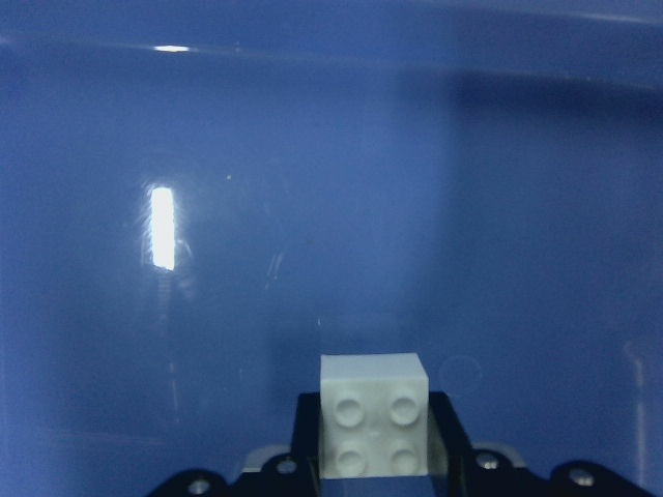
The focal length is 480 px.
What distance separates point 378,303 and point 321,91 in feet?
0.252

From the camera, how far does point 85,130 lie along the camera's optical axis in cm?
16.1

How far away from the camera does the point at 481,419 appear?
183mm

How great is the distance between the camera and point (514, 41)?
0.147 meters

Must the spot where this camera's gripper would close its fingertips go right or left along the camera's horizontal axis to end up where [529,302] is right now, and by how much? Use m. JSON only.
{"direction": "right", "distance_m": 0.060}

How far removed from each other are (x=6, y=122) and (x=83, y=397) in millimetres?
99

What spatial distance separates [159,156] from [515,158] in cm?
12.3

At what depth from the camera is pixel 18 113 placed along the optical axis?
159mm

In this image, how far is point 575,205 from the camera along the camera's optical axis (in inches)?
6.79

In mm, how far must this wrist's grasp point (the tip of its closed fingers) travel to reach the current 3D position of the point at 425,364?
32

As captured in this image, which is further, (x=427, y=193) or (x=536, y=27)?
(x=427, y=193)

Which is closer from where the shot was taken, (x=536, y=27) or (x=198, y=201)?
(x=536, y=27)

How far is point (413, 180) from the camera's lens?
168mm

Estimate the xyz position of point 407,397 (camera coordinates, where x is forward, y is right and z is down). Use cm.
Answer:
(14.2, 2.2, 4.3)

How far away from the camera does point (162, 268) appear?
169 mm

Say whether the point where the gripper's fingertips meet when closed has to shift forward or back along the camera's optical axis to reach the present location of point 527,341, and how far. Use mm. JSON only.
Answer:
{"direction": "forward", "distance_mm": 19}

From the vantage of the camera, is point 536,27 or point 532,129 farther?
point 532,129

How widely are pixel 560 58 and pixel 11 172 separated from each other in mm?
185

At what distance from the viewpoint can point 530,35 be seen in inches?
5.63

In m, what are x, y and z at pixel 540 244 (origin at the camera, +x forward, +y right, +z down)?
(0.174, 0.075, -0.002)

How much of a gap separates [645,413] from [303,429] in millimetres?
142

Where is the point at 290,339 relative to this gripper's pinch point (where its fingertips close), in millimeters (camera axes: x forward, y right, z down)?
(14, -28, -25)

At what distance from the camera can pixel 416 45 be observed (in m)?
0.152

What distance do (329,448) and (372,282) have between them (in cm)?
5.8

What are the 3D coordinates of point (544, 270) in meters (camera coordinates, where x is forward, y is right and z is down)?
(0.176, 0.077, 0.007)
